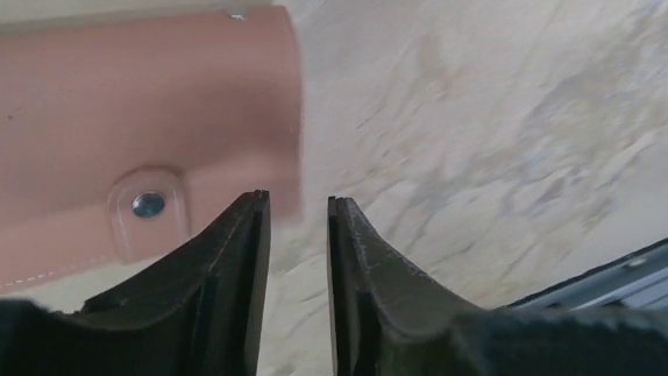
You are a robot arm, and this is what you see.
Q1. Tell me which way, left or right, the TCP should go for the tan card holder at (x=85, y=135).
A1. left

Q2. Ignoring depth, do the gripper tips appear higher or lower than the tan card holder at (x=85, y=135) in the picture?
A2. lower

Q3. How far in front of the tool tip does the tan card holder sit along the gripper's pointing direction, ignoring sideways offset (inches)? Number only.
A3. 0.3

